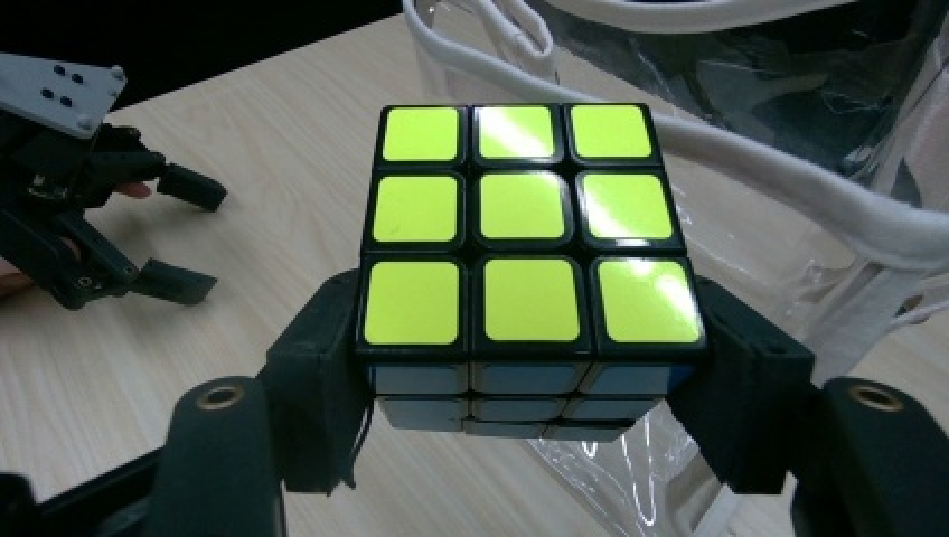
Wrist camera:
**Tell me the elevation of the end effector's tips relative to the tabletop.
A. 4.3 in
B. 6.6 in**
B

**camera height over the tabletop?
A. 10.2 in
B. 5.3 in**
A

